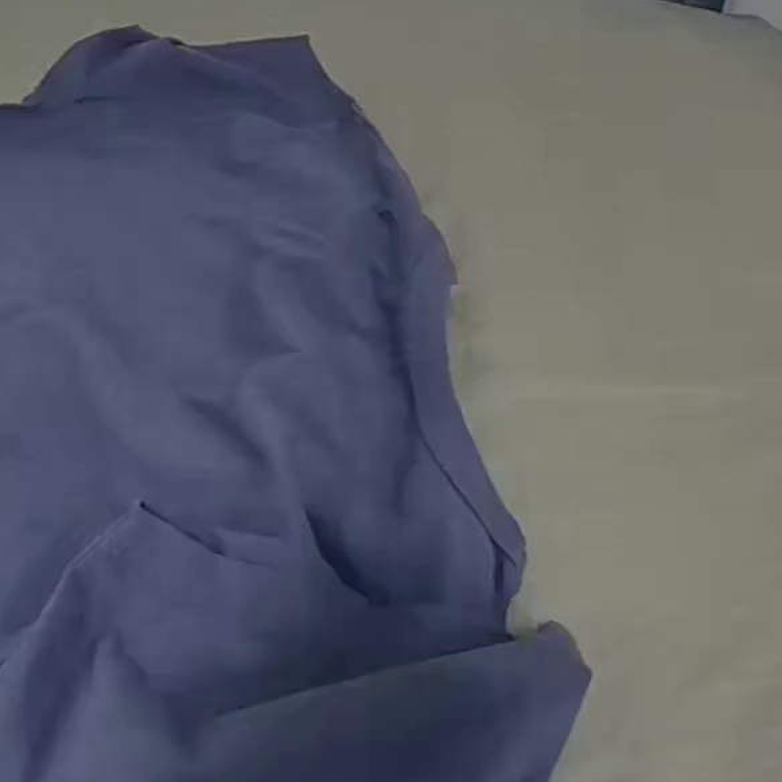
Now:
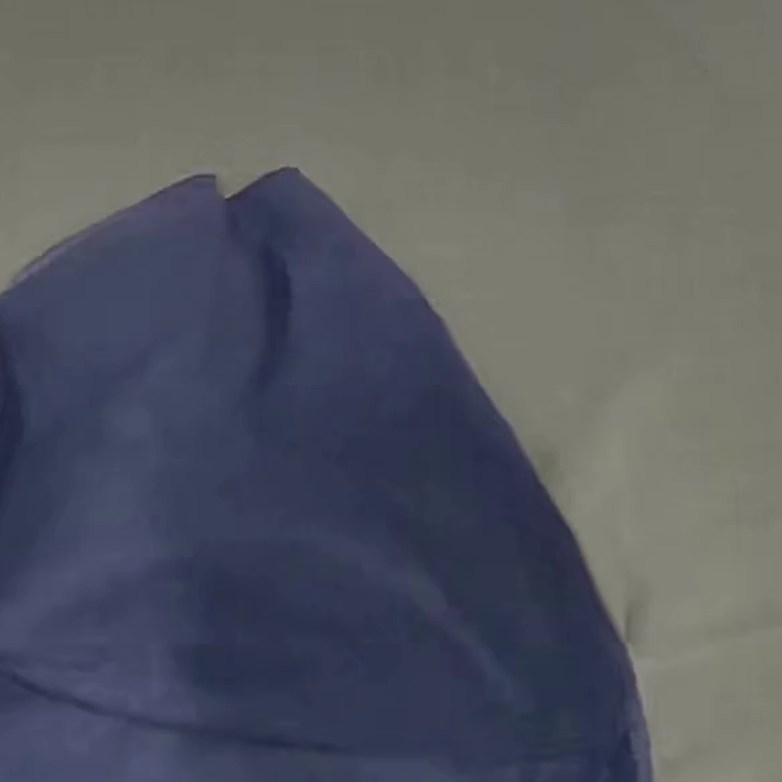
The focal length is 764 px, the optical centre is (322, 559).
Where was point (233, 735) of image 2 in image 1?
[225, 311]
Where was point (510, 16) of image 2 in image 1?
[410, 61]
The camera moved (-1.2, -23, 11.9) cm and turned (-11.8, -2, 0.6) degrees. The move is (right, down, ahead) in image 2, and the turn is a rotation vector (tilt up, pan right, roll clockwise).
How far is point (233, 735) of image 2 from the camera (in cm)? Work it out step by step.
Match in image 1: (225, 311)
Lens distortion: too large to triangulate
Estimated depth ≈ 19.5 cm
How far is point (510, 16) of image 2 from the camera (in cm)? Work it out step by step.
Match in image 1: (410, 61)
Lens distortion: too large to triangulate
Estimated depth ≈ 32.2 cm
